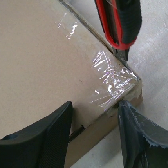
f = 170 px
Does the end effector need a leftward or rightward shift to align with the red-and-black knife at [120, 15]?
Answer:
right
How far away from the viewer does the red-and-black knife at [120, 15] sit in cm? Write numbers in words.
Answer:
nine centimetres
